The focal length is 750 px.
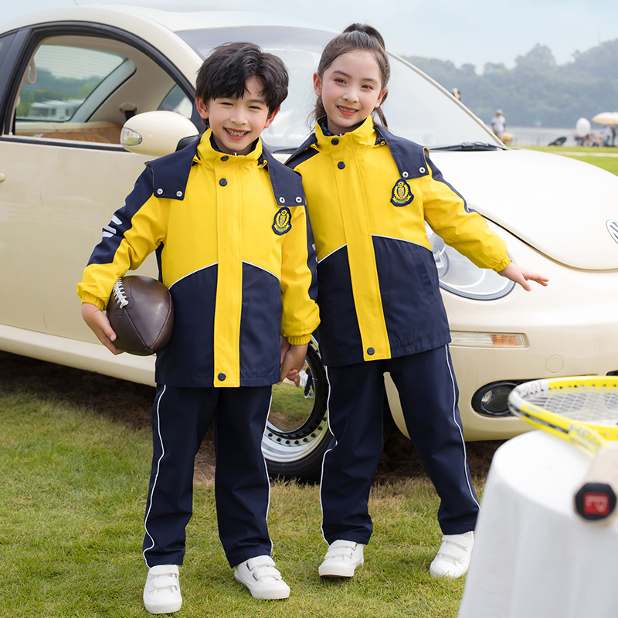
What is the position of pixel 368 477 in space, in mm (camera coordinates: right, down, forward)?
(175, 499, 2232)

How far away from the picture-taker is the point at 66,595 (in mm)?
2092

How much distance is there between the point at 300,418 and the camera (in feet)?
8.94

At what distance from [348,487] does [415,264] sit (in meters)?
0.69

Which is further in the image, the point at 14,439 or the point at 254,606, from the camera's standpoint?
the point at 14,439

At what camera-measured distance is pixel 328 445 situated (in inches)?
98.2

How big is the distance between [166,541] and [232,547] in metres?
0.20

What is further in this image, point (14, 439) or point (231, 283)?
point (14, 439)

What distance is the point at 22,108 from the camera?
3.91m

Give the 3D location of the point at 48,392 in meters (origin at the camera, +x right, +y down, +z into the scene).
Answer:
(-1.34, 0.43, 3.88)

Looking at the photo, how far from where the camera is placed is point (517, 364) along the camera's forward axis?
230 cm

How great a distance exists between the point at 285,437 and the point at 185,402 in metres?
0.82

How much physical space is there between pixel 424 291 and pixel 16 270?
6.60 feet

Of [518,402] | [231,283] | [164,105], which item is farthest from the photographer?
[164,105]

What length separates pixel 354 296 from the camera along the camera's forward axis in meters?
2.10

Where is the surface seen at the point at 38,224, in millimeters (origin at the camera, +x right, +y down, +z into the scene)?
(-1137, -355, 3160)

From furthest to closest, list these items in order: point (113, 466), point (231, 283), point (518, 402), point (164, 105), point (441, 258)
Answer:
1. point (164, 105)
2. point (113, 466)
3. point (441, 258)
4. point (231, 283)
5. point (518, 402)

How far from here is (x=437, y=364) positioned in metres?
2.13

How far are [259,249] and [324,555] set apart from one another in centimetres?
100

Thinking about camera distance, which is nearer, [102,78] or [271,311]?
[271,311]

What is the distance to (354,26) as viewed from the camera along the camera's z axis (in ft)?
7.23

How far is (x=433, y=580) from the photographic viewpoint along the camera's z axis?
2148 mm

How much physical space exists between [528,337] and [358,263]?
607 millimetres
